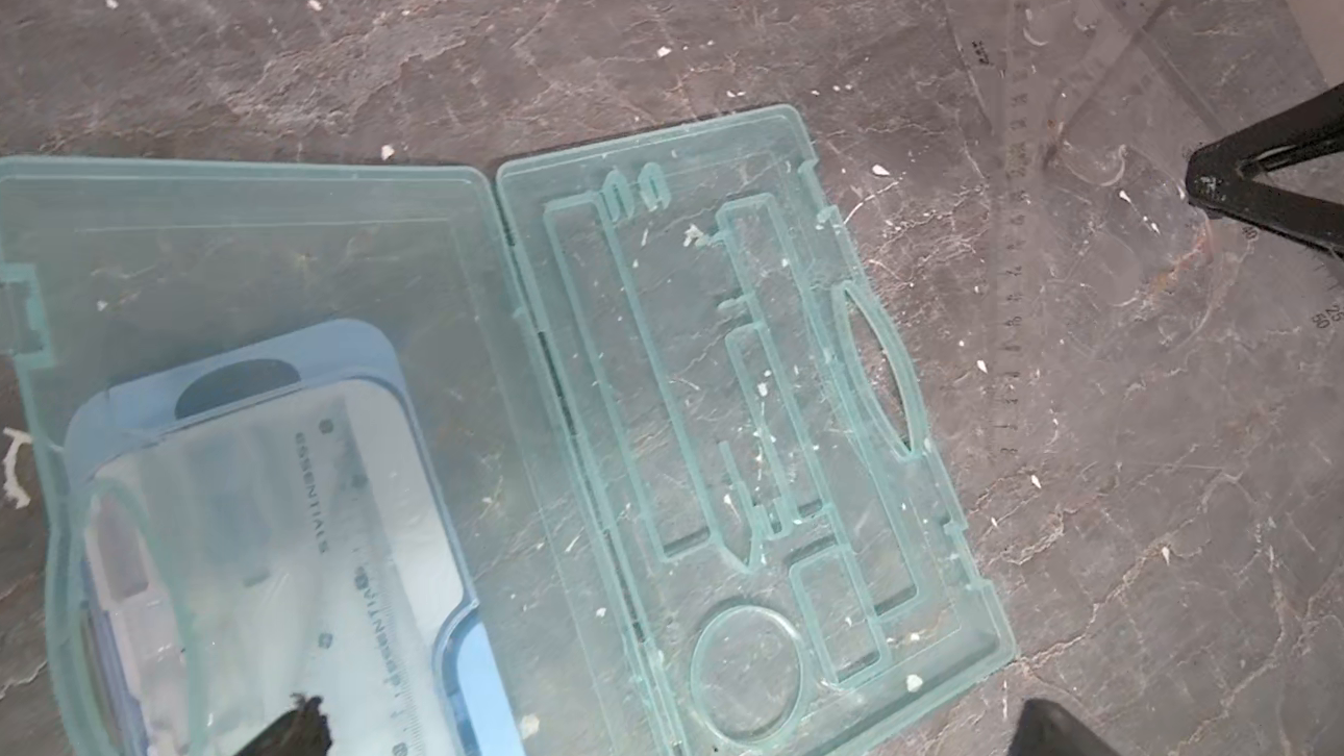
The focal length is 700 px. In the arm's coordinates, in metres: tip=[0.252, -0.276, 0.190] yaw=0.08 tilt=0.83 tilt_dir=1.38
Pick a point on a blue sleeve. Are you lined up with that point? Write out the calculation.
Blue sleeve: pixel (494, 735)
Spot straight below the gripper: (534, 664)
Error right in the picture ≈ -0.014 m
Error up in the picture ≈ -0.020 m
Picture right, in the arm's axes = (cos(yaw), sin(yaw)) = (cos(0.08), sin(0.08)) = (0.997, 0.080)
Picture up, in the arm's axes = (-sin(yaw), cos(yaw)) = (-0.080, 0.997)
Move = error right × picture right + error up × picture up = -0.014 × (0.997, 0.080) + (-0.020) × (-0.080, 0.997) = (-0.012, -0.021) m
Goal = tip + move = (0.252, -0.276) + (-0.012, -0.021) = (0.240, -0.297) m
Distance to move = √((-0.012)² + (-0.021)²) = 0.024 m
Lined up (within 0.02 m)? 0.024 ≥ 0.02, so no
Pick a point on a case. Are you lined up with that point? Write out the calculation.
Case: pixel (237, 247)
Spot straight below the gripper: (534, 664)
Error right in the picture ≈ -0.118 m
Error up in the picture ≈ 0.140 m
Picture right, in the arm's axes = (cos(yaw), sin(yaw)) = (cos(0.08), sin(0.08)) = (0.997, 0.080)
Picture up, in the arm's axes = (-sin(yaw), cos(yaw)) = (-0.080, 0.997)
Move = error right × picture right + error up × picture up = -0.118 × (0.997, 0.080) + 0.140 × (-0.080, 0.997) = (-0.129, 0.130) m
Goal = tip + move = (0.252, -0.276) + (-0.129, 0.130) = (0.123, -0.146) m
Distance to move = √((-0.129)² + 0.130²) = 0.183 m
Lined up (within 0.02 m)? 0.183 ≥ 0.02, so no
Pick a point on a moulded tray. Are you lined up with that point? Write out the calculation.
Moulded tray: pixel (754, 412)
Spot straight below the gripper: (534, 664)
Error right in the picture ≈ 0.090 m
Error up in the picture ≈ 0.093 m
Picture right, in the arm's axes = (cos(yaw), sin(yaw)) = (cos(0.08), sin(0.08)) = (0.997, 0.080)
Picture up, in the arm's axes = (-sin(yaw), cos(yaw)) = (-0.080, 0.997)
Move = error right × picture right + error up × picture up = 0.090 × (0.997, 0.080) + 0.093 × (-0.080, 0.997) = (0.082, 0.100) m
Goal = tip + move = (0.252, -0.276) + (0.082, 0.100) = (0.334, -0.176) m
Distance to move = √(0.082² + 0.100²) = 0.129 m
Lined up (within 0.02 m)? 0.129 ≥ 0.02, so no
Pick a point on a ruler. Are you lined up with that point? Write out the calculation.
Ruler: pixel (1069, 85)
Spot straight below the gripper: (534, 664)
Error right in the picture ≈ 0.295 m
Error up in the picture ≈ 0.289 m
Picture right, in the arm's axes = (cos(yaw), sin(yaw)) = (cos(0.08), sin(0.08)) = (0.997, 0.080)
Picture up, in the arm's axes = (-sin(yaw), cos(yaw)) = (-0.080, 0.997)
Move = error right × picture right + error up × picture up = 0.295 × (0.997, 0.080) + 0.289 × (-0.080, 0.997) = (0.271, 0.312) m
Goal = tip + move = (0.252, -0.276) + (0.271, 0.312) = (0.523, 0.036) m
Distance to move = √(0.271² + 0.312²) = 0.413 m
Lined up (within 0.02 m)? 0.413 ≥ 0.02, so no
